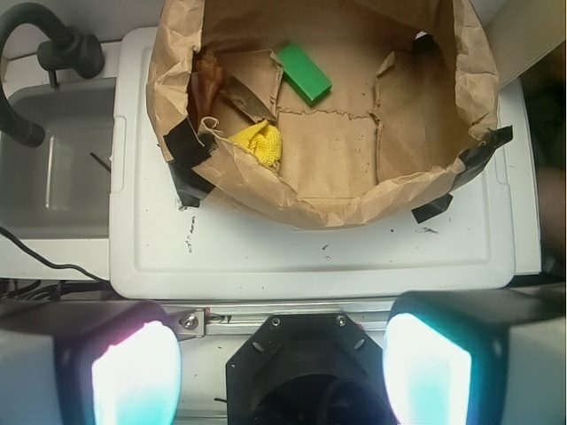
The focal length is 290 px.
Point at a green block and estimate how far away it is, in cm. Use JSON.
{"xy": [304, 73], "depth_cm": 29.8}
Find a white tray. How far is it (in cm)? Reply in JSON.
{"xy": [266, 257], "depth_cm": 29.3}
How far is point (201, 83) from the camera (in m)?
0.282
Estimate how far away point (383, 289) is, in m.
0.287
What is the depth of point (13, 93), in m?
0.342
